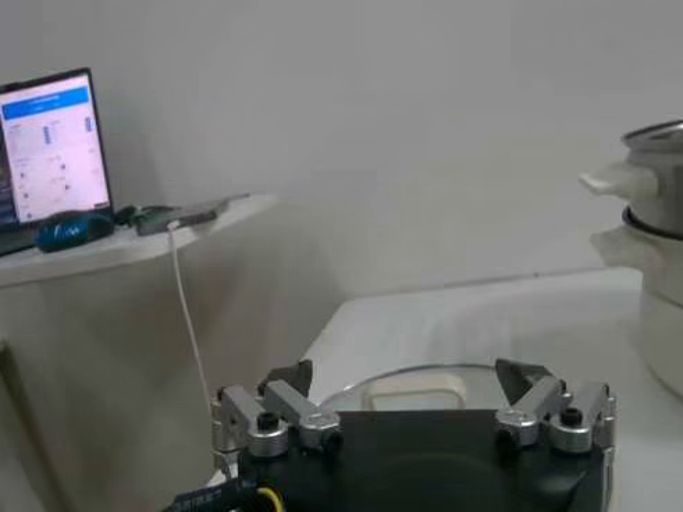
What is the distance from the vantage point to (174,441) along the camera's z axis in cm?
103.2

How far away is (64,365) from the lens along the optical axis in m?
1.060

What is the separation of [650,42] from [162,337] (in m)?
0.984

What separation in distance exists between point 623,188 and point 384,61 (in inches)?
18.09

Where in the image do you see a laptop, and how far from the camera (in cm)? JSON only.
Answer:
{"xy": [14, 160], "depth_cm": 80.8}

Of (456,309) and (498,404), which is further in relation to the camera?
(456,309)

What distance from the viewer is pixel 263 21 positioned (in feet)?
2.419

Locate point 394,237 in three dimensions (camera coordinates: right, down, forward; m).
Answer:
(0.091, -0.032, 0.771)

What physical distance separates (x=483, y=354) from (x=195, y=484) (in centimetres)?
82.8

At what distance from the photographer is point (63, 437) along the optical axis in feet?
3.695

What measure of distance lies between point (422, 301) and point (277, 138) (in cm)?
36.3

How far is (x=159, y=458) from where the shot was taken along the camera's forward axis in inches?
41.75

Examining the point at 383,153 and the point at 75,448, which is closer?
the point at 383,153

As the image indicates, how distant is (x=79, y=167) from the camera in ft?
2.567

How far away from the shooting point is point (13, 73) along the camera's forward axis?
90.1 centimetres

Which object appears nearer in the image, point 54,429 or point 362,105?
point 362,105

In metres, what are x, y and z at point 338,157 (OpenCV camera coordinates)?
(-0.002, -0.162, 0.762)

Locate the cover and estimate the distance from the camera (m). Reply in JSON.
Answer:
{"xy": [412, 390], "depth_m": 0.353}

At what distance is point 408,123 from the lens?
2.341 ft
